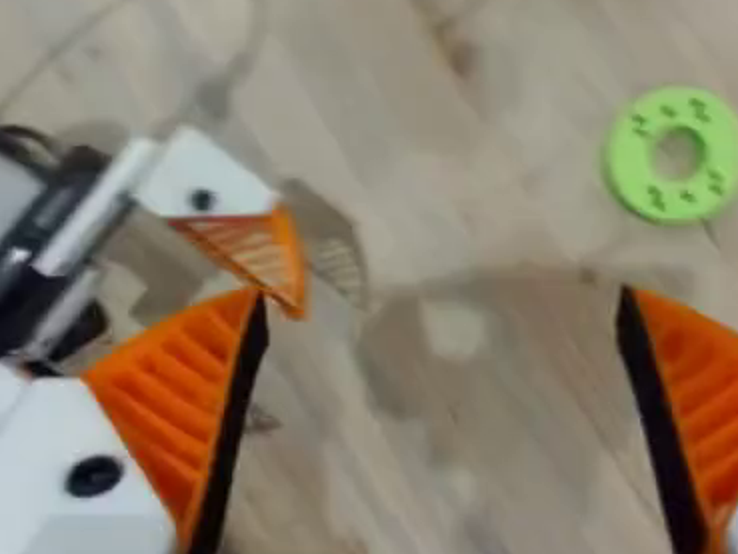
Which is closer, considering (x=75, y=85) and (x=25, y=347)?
(x=25, y=347)

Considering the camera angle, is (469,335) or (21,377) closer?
(21,377)

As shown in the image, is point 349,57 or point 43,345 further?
point 349,57

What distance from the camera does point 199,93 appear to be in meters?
0.521

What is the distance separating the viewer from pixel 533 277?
491 millimetres

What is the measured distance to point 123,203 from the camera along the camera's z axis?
1.108 feet

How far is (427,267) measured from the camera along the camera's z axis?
1.644ft

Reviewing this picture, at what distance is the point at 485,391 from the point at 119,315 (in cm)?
26.1

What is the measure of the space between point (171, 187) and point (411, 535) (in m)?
0.302

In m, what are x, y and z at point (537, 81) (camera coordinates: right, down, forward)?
(0.114, -0.133, 0.489)

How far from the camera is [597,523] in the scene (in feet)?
1.601

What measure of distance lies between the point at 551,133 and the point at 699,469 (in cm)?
39.2

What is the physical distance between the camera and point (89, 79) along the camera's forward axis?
531 mm

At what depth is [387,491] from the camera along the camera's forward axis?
1.664 feet

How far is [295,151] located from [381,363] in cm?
15.8

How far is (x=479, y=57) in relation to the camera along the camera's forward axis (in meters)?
0.494

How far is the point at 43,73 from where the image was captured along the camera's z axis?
0.535 m

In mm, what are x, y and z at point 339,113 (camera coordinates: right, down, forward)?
(-20, -112, 508)

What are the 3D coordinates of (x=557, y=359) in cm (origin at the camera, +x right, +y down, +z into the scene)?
(12.9, 5.6, 49.0)

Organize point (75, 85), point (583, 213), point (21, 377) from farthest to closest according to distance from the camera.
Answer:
1. point (75, 85)
2. point (583, 213)
3. point (21, 377)

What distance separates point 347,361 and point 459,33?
0.778 feet

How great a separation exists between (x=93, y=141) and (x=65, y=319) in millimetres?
208

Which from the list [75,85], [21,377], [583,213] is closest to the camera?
[21,377]
